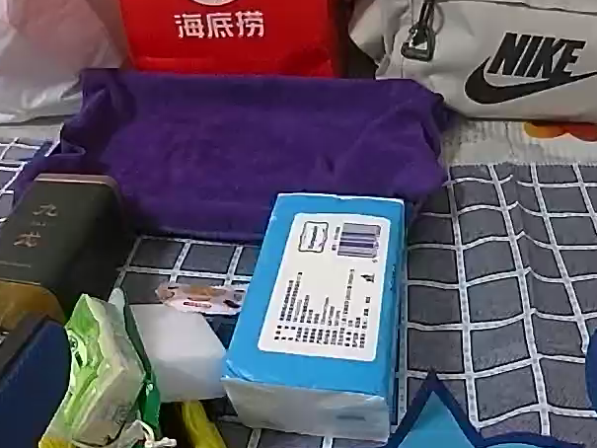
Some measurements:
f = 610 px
Q1. In a 1x2 grid whose cells are indexed by decreasing x, which cell contains the white plastic bag at (1, 24), column 0 or column 1?
A1. Column 1

Q2. If only a small saucer is free to put one down on, which would fit on it less easily, the white plastic bag at (1, 24) or the blue tissue pack?
A2. The white plastic bag

Q3. Suppose the white plastic bag at (1, 24) exactly fills one box and the blue tissue pack exactly fills another. Which box holds the white plastic bag at (1, 24), the bigger box or the smaller box?
A3. The bigger box

Q4. Would it be a mistake to describe the blue tissue pack as being to the right of the white sponge block at (182, 344) in this photo?
A4. No

Q5. Would shifting the white sponge block at (182, 344) to the right, in the camera's view, reduce its clearance from the blue tissue pack?
A5. Yes

Q6. Sorting the image centre and the white plastic bag at (1, 24) by x descending, which comes first, the object or the centre?
A6. The centre

